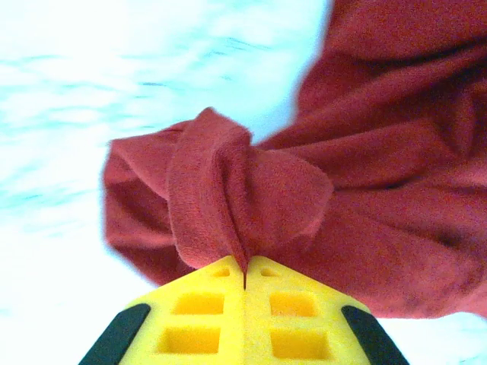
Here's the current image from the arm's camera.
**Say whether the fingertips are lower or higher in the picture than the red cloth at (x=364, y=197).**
lower

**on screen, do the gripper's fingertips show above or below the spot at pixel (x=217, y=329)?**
above

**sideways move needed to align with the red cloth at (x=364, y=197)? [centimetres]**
right: 6.4

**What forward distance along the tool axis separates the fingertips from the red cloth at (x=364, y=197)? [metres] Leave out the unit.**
0.069

